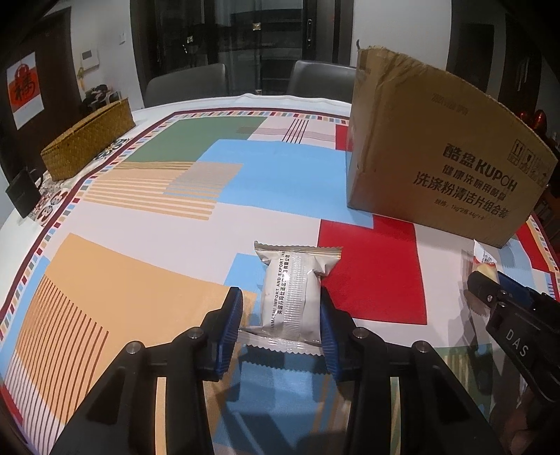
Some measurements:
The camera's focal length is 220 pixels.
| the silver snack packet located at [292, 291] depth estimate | 100 millimetres. |
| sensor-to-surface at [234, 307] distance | 95 millimetres. |
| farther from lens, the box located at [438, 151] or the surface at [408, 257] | The surface at [408, 257]. |
